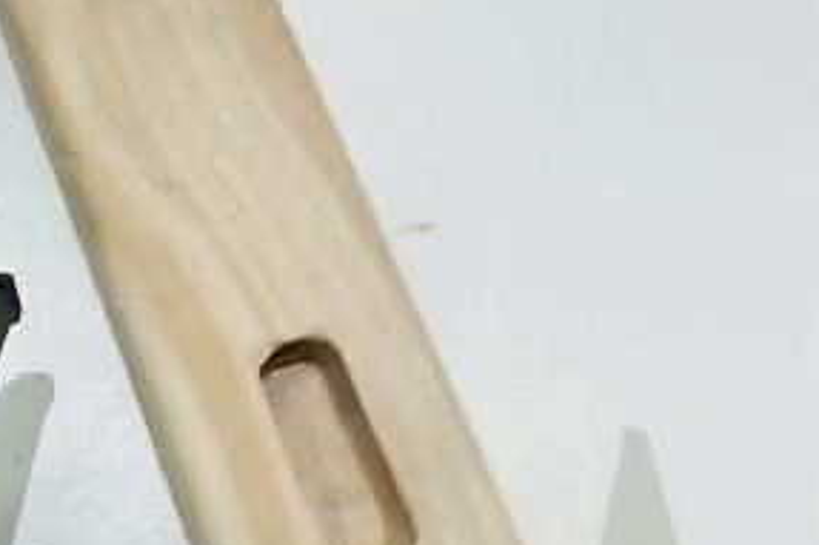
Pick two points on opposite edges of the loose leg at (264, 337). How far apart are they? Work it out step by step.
Real size ~ 3.7 cm
Opposite edges: (138, 395), (398, 277)
Apparent size = sqrt((398 - 138)**2 + (395 - 277)**2) = 286 px
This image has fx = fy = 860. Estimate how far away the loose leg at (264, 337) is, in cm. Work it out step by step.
Distance from the camera = focal length * real size / apparent size = 860 * 3.7 / 286 = 11.1 cm
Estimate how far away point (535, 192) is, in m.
0.15
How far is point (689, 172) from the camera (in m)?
0.16
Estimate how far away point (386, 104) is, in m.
0.14
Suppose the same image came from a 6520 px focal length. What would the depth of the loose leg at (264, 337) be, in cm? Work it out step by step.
Distance from the camera = focal length * real size / apparent size = 6520 * 3.7 / 286 = 84.3 cm
